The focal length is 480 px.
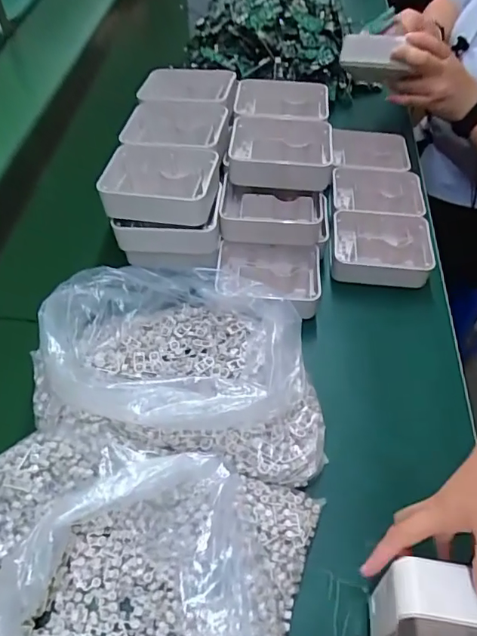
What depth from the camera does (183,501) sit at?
41.9cm

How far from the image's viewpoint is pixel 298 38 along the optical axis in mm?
847

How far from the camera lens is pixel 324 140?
0.612 meters

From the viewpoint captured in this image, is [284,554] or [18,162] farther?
[18,162]

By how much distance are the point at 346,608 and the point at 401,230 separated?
45.3cm

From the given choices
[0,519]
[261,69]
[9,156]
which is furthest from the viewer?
[9,156]

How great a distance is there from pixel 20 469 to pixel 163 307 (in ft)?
0.776

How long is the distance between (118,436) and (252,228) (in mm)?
291

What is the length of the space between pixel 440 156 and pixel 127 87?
1181 mm

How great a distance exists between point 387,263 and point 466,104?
283 millimetres

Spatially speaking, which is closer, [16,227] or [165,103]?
[165,103]

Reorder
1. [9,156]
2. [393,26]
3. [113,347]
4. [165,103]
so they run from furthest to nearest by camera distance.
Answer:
[9,156] → [393,26] → [165,103] → [113,347]

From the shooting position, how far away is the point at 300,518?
0.442 meters

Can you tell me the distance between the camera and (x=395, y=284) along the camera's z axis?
2.045 feet

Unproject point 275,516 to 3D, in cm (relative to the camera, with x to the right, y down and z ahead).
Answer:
(3.3, 17.4, 42.5)

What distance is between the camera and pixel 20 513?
415 millimetres

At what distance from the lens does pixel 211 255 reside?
590mm

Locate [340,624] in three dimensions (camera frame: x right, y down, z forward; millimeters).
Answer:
(87, 262, 413)

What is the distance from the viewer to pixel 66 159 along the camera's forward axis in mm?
1569

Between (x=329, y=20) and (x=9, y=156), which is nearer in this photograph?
(x=329, y=20)

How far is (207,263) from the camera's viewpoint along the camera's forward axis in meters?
0.606

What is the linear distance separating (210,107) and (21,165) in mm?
1111

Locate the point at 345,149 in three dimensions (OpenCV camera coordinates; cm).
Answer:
(16.7, -26.4, 75.6)
